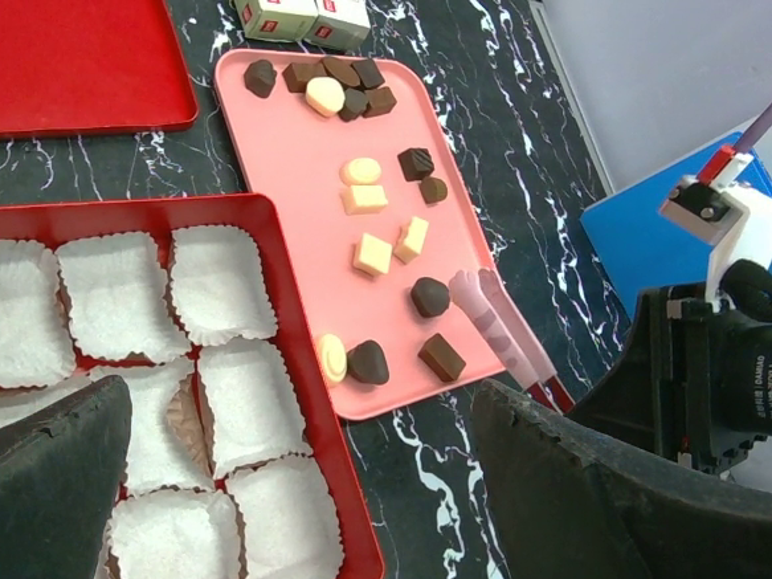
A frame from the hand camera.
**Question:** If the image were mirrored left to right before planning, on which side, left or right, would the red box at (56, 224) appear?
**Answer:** right

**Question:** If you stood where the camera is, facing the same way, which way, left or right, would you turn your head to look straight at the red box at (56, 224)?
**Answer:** left

